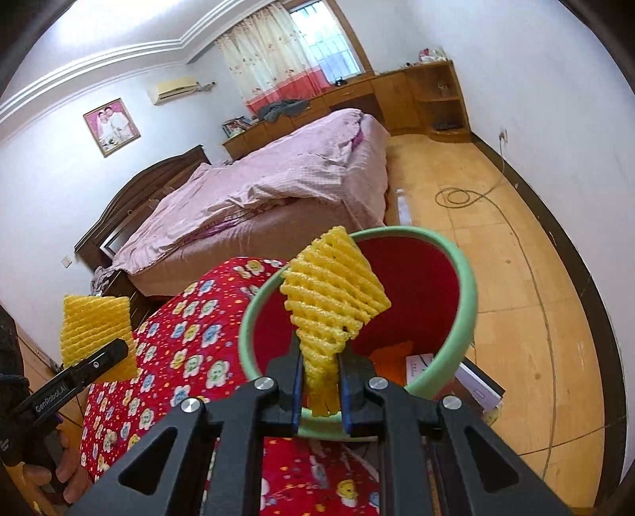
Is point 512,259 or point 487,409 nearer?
point 487,409

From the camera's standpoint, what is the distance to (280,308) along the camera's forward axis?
1.031 ft

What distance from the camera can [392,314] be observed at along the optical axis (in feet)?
1.207

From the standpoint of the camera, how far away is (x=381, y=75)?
1938 millimetres

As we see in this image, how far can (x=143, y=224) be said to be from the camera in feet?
6.007

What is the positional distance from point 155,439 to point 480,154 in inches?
86.25

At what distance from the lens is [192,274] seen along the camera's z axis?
3.939 ft

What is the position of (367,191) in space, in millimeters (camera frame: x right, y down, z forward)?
(190, -330, 900)

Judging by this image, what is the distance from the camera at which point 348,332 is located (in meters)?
0.099

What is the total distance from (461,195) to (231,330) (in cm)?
142.5

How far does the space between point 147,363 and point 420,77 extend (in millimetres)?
2749

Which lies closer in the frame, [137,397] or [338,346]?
[338,346]

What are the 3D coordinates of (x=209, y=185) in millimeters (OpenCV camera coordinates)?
(-952, -791, 1881)

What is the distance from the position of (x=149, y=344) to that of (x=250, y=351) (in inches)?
12.06

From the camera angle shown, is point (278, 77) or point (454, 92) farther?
point (278, 77)

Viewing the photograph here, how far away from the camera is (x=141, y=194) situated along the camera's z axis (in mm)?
1947

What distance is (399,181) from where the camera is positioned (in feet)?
5.288
